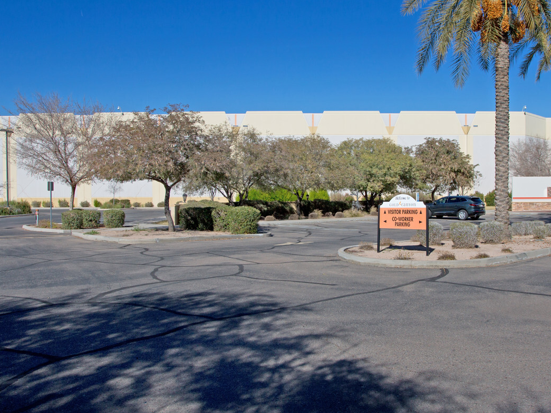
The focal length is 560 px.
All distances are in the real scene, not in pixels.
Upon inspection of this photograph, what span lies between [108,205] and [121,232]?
38.1 meters

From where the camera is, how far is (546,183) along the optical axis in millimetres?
51327

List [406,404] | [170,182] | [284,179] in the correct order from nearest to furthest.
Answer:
[406,404]
[170,182]
[284,179]

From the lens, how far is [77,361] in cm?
626

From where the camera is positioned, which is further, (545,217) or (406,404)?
(545,217)

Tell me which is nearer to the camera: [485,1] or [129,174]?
[485,1]

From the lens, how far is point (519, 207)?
5048cm

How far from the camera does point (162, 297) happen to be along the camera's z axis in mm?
9885

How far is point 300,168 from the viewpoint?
117 feet

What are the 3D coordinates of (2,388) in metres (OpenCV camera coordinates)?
(-2.54, 1.71, 5.46)

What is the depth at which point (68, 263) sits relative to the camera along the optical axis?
49.6 ft

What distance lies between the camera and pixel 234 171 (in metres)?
31.1

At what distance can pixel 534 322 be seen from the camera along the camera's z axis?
24.8 feet

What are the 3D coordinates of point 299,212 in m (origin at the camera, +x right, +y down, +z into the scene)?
(1.67, 0.38, 37.92)

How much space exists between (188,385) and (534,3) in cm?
1699

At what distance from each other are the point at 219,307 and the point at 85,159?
24037 mm

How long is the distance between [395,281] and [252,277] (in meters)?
3.04

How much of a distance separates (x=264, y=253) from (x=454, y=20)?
984 centimetres

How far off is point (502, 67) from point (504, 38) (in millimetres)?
964

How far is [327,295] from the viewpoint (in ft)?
32.1

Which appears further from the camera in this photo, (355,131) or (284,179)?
(355,131)

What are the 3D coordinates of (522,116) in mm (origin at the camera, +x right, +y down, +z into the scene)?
(32934, -11942, 72397)

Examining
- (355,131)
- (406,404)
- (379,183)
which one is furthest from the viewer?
(355,131)
